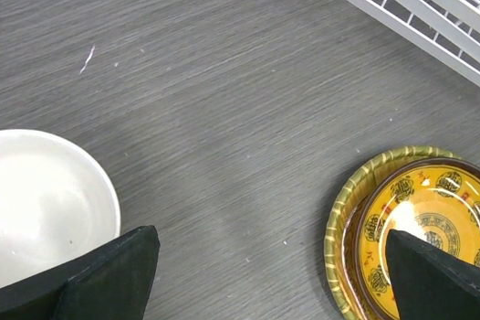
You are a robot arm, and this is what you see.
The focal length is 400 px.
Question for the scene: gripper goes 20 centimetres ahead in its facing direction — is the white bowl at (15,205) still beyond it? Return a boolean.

False

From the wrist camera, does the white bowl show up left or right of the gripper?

Left.

